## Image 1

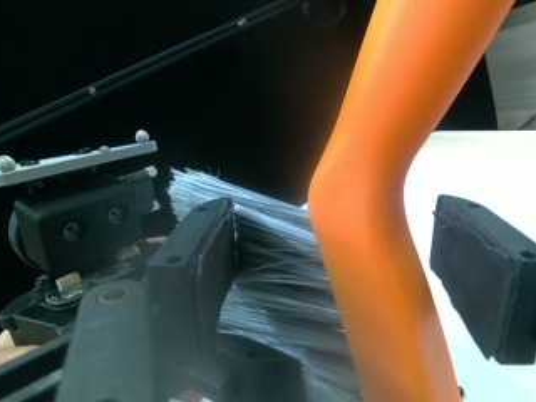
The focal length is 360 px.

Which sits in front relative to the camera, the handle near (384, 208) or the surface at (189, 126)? the handle near (384, 208)
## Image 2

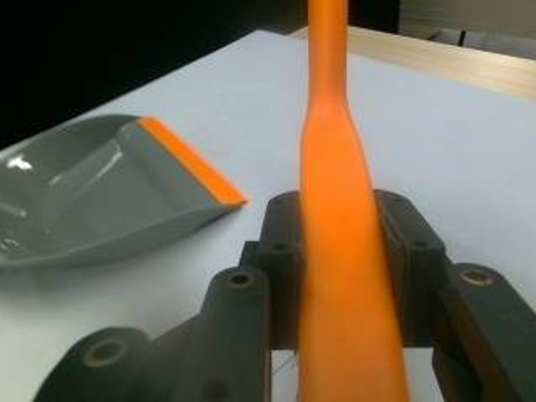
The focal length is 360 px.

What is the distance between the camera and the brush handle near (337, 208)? 8.9cm
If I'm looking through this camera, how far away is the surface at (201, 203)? 23.7cm
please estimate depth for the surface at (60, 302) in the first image 15.9cm
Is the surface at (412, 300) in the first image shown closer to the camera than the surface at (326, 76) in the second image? yes
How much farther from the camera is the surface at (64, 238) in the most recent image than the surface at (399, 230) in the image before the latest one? 17.8cm
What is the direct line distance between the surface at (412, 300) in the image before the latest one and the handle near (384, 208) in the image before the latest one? 2.1cm
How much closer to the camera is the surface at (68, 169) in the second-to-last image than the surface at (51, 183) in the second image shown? 13.9cm
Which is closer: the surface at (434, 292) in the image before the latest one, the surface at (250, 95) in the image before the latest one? the surface at (434, 292) in the image before the latest one
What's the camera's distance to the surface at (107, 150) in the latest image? 32.9cm
